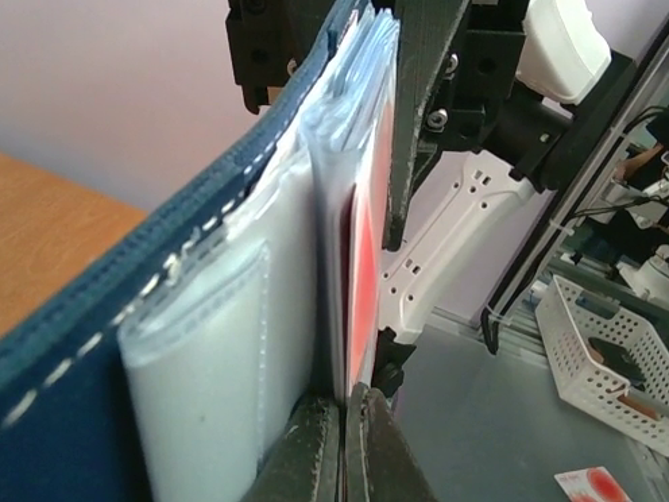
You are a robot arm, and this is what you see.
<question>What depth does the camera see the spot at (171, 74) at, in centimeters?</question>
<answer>Looks like 72.4 centimeters.</answer>
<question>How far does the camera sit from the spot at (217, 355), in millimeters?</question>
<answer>Close to 68 millimeters.</answer>
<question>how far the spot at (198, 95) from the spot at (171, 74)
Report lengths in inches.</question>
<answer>approx 1.8 inches</answer>
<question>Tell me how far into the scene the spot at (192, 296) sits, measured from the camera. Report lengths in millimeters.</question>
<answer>It's 65 millimeters away.</answer>
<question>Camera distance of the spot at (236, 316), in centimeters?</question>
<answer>Estimated at 7.0 centimeters.</answer>
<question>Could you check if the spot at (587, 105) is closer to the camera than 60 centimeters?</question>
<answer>Yes.</answer>
